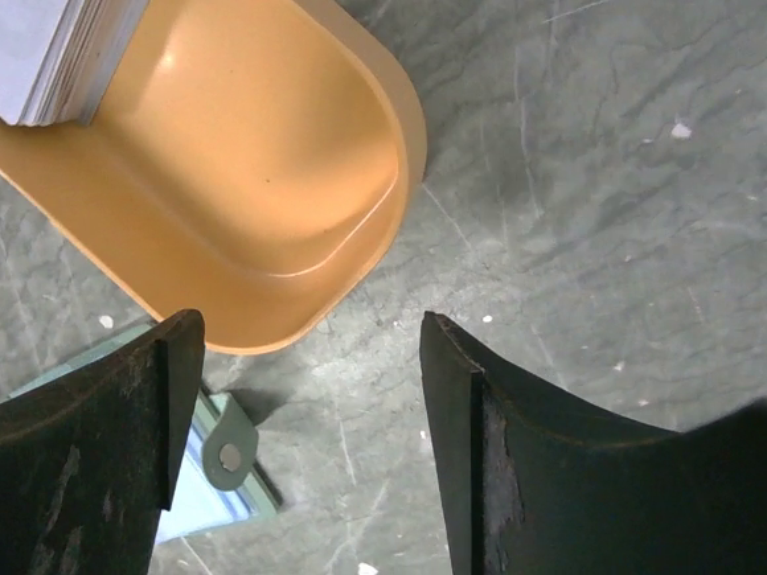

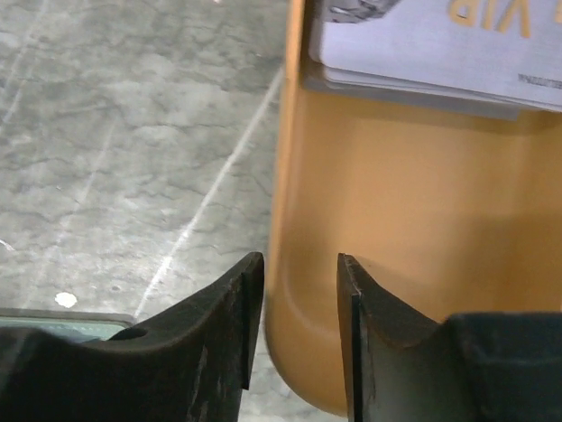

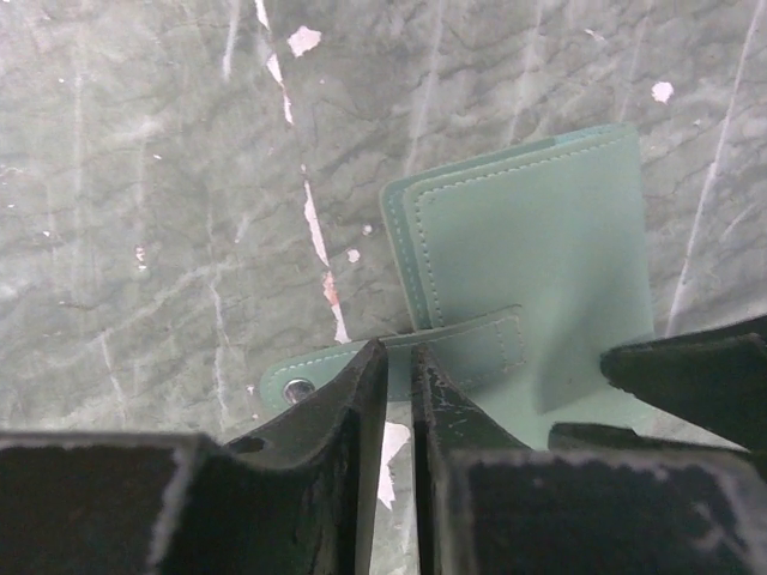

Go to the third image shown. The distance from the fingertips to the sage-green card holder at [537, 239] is 5 cm.
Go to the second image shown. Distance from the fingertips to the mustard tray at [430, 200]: 6 cm.
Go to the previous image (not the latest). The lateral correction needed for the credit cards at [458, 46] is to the right.
